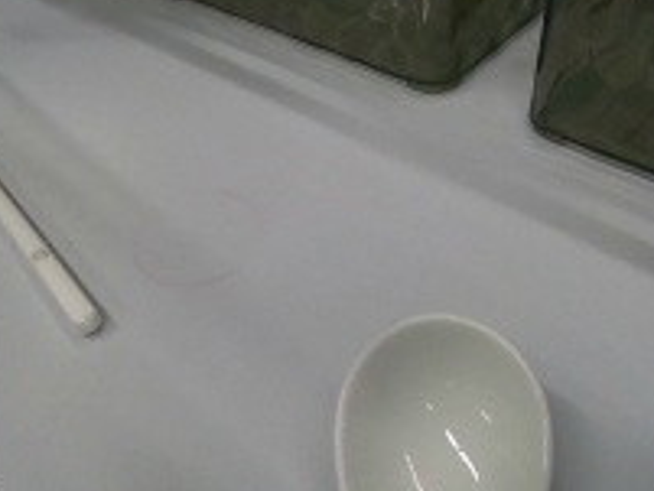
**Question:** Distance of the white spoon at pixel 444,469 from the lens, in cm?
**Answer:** Approx. 15.1 centimeters.

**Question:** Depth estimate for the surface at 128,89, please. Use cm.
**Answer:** Approx. 26.6 centimeters.

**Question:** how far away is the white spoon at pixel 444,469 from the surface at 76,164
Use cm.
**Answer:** Approx. 16.1 centimeters.

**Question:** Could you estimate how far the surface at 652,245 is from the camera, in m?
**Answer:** Approx. 0.191 meters.

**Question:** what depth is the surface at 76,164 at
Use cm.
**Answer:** Approx. 23.9 centimeters.

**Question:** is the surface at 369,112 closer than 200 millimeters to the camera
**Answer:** No.

